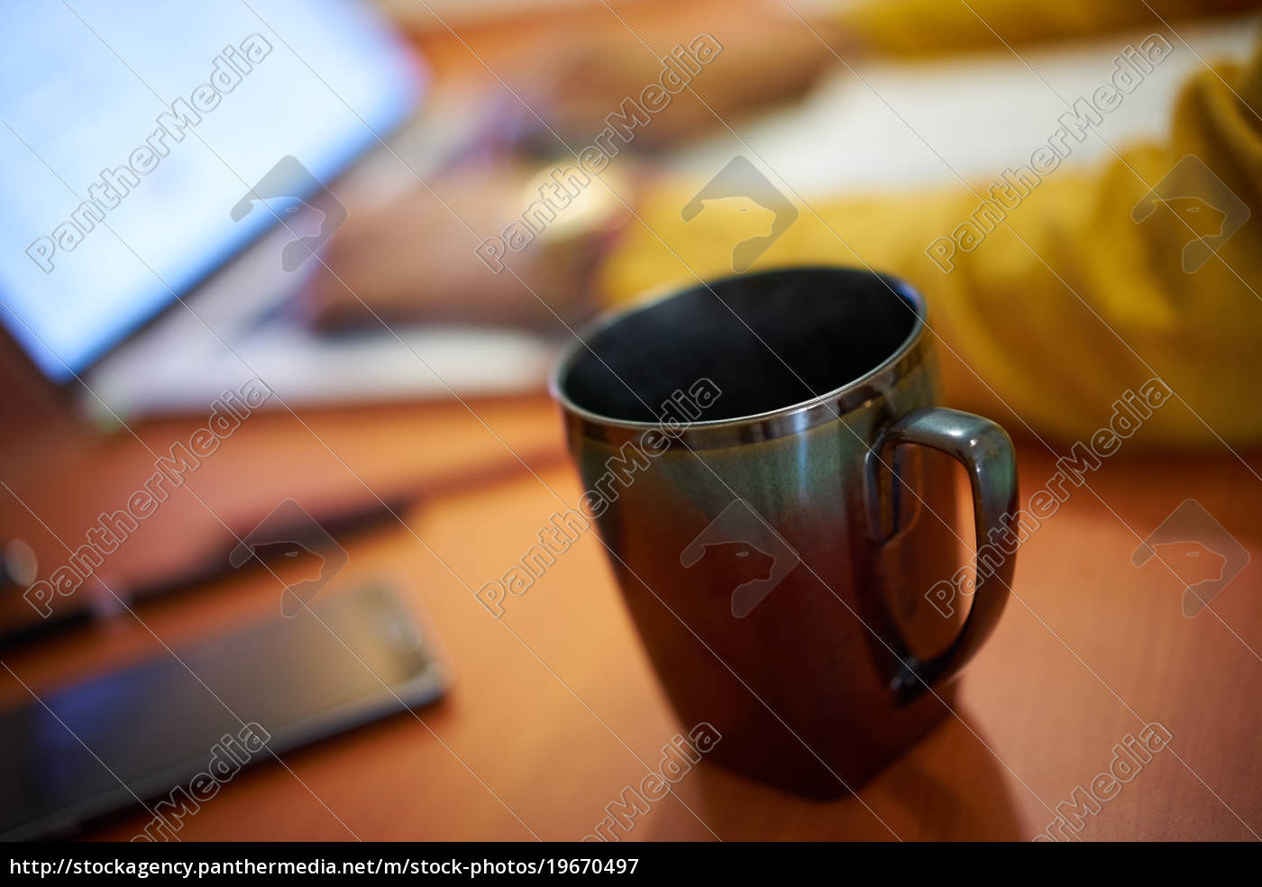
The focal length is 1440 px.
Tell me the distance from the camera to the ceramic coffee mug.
327 mm.
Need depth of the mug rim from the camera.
319 mm.
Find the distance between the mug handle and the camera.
316 mm.
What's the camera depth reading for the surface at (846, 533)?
330 mm.
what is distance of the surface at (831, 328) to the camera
392 mm.
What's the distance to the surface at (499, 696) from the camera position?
434 mm.
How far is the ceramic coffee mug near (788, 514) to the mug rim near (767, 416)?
24 mm.
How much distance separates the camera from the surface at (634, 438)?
330 mm.
